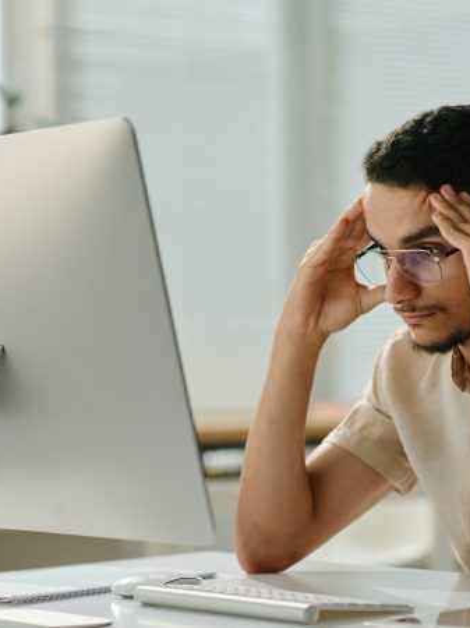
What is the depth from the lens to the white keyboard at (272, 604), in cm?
166.7
